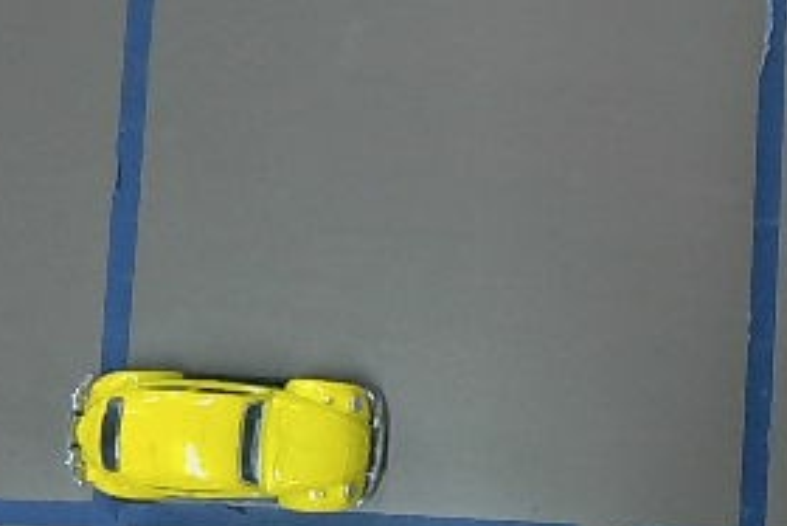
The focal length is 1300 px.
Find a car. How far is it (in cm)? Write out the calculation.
Location: (229, 440)
Edge pixels: (75, 432), (386, 448)
Apparent size = √((386 − 75)² + (448 − 432)²) = 311 px
Actual size ≈ 11.0 cm
Distance from the camera = focal length × actual size / apparent size = 1300 × 11.0 / 311 = 46.0 cm
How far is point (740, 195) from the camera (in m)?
0.491
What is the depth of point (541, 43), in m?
0.495
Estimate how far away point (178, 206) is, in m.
0.494
